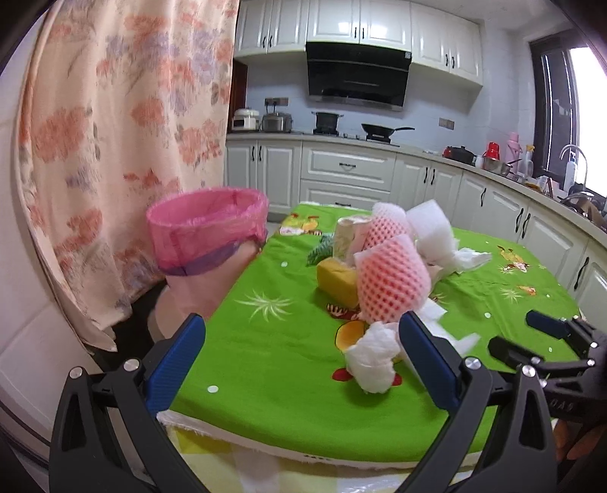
Input: please estimate depth for the surface at (160, 151)
In cm, please.
Output: 42.1
Input: I want to know how far the surface at (474, 307) is from the surface at (444, 278). In cm, please.
Output: 8.1
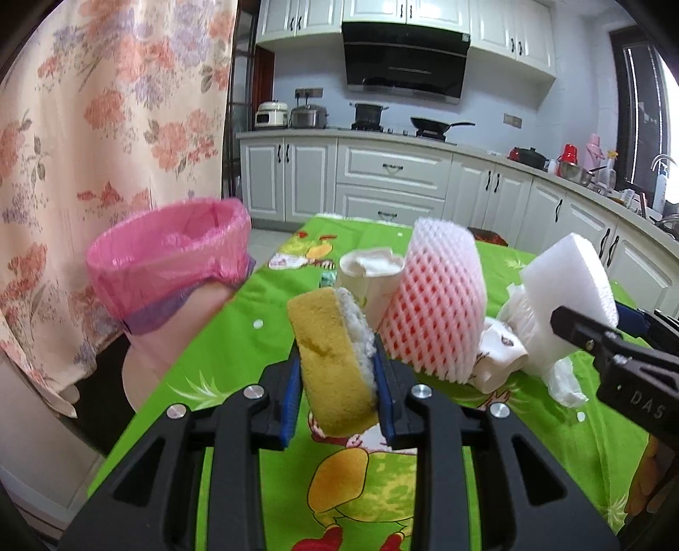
Input: please estimate depth for the surface at (116, 271)
In cm, please.
Output: 19.0
Input: I want to know how far the surface at (116, 271) is from the surface at (213, 253). In cm, please.
Output: 10.9
